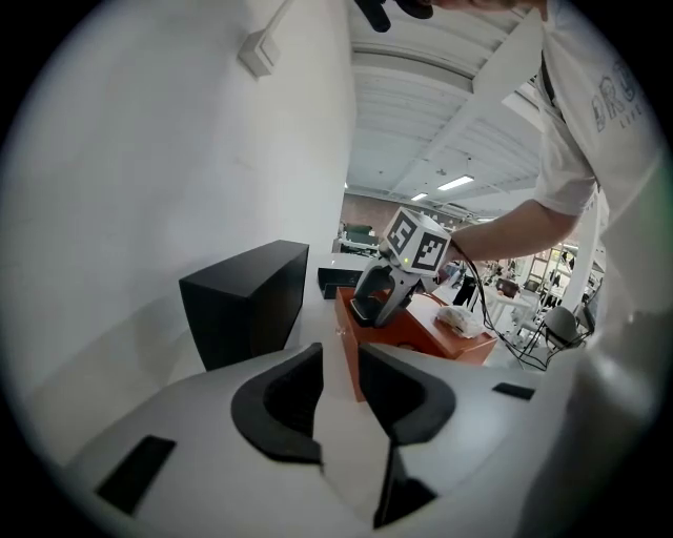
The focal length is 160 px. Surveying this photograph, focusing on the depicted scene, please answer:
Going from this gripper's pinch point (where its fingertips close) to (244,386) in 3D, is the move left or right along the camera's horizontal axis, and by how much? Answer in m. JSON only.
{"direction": "left", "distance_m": 0.049}

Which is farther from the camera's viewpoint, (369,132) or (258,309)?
(369,132)

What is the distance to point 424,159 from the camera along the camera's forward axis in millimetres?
2235

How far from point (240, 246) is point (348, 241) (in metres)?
3.261

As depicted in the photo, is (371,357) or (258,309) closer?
(371,357)

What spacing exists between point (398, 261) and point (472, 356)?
200 millimetres

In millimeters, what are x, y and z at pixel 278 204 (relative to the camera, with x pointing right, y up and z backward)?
(-202, 224, -511)

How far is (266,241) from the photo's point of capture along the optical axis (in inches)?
19.33

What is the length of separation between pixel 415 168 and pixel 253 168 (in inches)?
138.51

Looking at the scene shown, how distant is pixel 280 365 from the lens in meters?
0.076

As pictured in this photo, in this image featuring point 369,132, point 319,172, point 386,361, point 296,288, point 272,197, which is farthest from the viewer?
point 369,132

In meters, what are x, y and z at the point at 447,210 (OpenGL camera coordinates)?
(3.169, 1.664, -3.841)

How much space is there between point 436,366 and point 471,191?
458.7 cm

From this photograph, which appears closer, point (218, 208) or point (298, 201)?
point (218, 208)

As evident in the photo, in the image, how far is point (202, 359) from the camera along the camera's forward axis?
12.5 centimetres

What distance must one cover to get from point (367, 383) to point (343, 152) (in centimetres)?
185.6

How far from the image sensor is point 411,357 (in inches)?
2.98

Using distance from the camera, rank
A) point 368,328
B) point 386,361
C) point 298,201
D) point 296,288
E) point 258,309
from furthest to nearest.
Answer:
point 298,201 > point 368,328 > point 296,288 > point 258,309 > point 386,361

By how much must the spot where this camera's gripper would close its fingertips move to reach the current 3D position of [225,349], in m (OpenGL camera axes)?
(-0.107, -0.019, -0.007)

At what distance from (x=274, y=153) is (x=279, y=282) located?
1.482 feet

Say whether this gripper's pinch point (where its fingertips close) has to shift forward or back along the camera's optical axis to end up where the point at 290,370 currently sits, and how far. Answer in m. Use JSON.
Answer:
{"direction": "back", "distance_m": 0.037}

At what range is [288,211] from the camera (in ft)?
1.980

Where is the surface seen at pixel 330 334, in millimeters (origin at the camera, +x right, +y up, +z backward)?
(-11, -128, -294)

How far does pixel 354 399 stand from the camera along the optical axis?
17.4cm

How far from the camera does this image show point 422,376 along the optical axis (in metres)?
0.058

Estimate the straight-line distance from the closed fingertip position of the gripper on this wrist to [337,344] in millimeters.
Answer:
183

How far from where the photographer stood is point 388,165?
9.696ft
